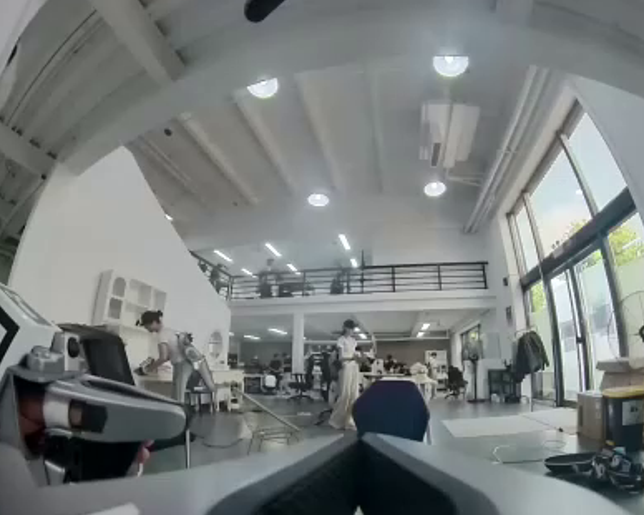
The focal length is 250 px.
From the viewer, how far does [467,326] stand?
22.481ft

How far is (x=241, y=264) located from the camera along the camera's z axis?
8928mm

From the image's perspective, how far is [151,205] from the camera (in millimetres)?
3796

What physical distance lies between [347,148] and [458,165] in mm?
2775

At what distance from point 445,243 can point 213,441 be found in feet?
23.065

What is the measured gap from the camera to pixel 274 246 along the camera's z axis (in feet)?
28.393

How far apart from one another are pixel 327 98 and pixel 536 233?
16.815ft

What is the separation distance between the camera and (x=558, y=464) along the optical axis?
898 millimetres

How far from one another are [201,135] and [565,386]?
9.216 meters

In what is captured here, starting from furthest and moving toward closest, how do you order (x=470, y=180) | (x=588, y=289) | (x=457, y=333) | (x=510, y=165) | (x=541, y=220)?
(x=457, y=333), (x=470, y=180), (x=510, y=165), (x=541, y=220), (x=588, y=289)

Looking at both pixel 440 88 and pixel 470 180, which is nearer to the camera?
pixel 440 88

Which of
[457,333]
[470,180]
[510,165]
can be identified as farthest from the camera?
[457,333]

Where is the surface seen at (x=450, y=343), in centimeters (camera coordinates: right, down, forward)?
(414.1, 266.6, 701.4)

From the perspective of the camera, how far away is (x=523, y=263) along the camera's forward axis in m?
4.607

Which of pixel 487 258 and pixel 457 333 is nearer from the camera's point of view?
pixel 487 258

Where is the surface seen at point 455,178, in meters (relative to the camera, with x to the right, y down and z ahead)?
(3.137, -2.028, 5.552)

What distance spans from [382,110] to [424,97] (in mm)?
900

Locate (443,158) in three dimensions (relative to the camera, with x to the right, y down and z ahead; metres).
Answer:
(2.601, -2.289, 5.116)

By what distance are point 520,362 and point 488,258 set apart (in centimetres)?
331.8

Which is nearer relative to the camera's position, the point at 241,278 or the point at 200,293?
the point at 200,293

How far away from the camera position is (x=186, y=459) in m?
1.136

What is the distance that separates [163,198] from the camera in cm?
787.4

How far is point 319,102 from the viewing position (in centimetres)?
524.1
